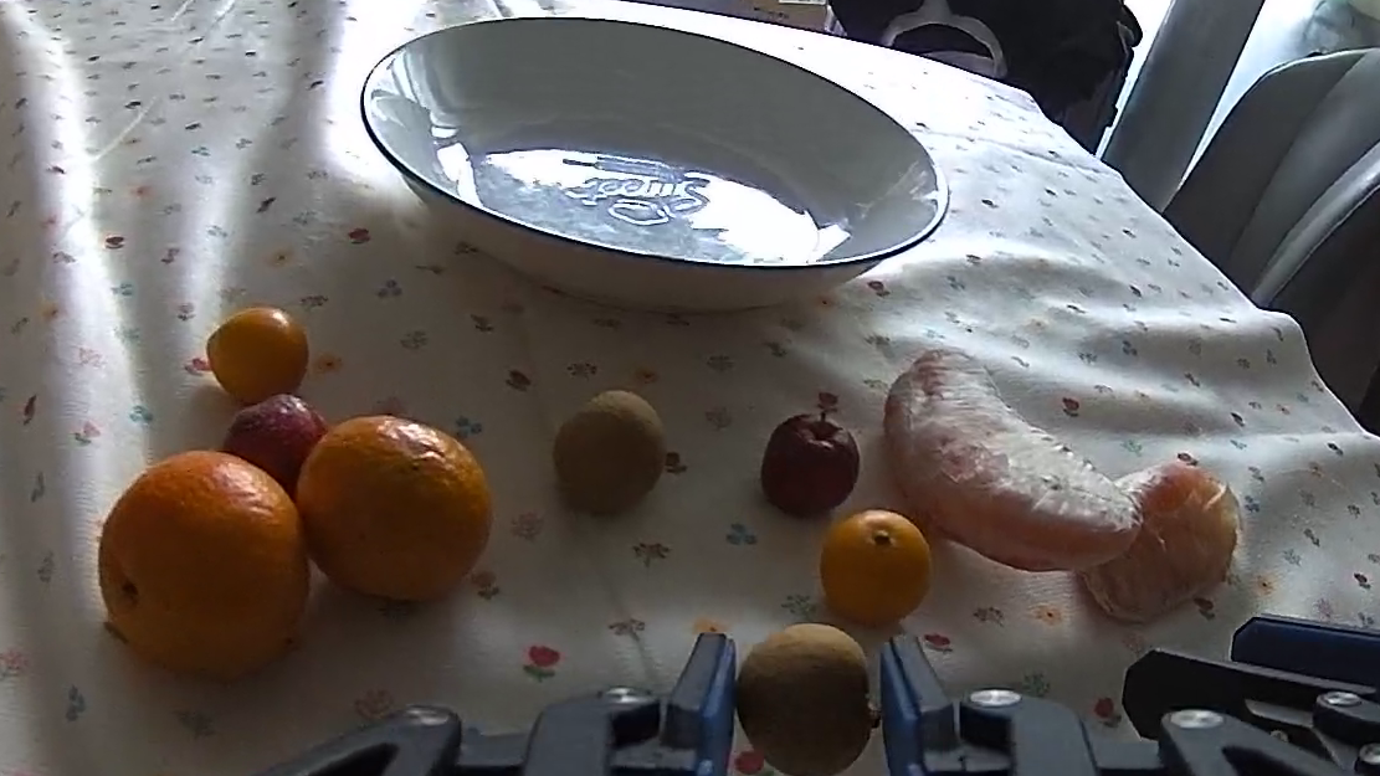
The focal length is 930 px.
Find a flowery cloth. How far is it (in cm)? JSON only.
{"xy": [61, 189], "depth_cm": 22.6}
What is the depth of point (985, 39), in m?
1.209
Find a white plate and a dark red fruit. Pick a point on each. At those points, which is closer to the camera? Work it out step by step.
White plate: pixel (647, 166), depth ≈ 34.7 cm
Dark red fruit: pixel (812, 457), depth ≈ 22.6 cm
Compare the depths: 22.6 < 34.7
Closer to the camera: dark red fruit
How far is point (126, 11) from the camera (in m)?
0.371
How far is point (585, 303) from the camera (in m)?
0.273
